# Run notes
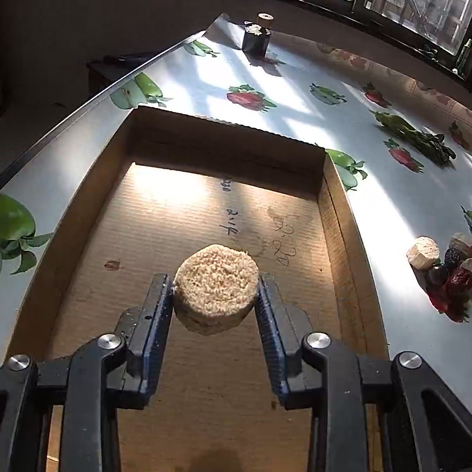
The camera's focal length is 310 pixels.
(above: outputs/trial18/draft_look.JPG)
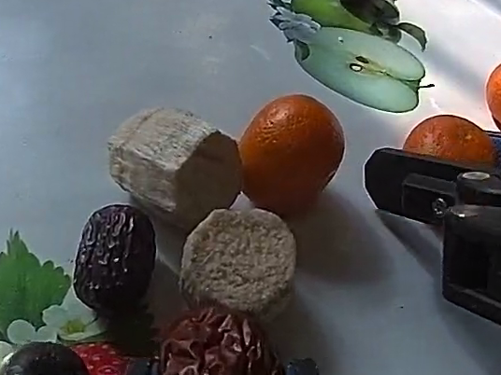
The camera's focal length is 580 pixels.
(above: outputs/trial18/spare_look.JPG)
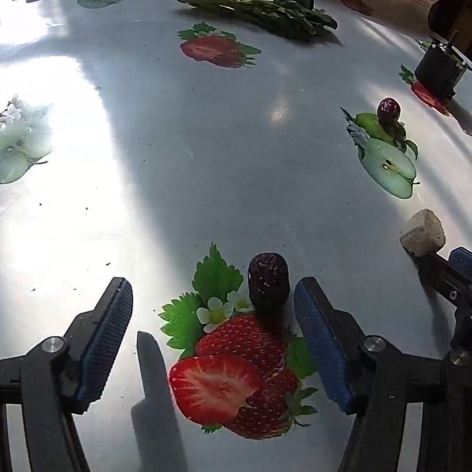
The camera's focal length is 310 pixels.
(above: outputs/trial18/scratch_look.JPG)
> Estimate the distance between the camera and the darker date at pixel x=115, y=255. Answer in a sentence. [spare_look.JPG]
That's 13.1 cm.
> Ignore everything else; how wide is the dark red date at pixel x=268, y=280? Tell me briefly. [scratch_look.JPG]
1.8 cm wide.
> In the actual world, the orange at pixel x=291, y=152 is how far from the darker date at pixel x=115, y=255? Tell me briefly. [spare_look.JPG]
approx 5.3 cm
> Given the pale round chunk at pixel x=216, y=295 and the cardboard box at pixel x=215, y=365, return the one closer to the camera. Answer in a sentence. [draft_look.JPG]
That would be the pale round chunk.
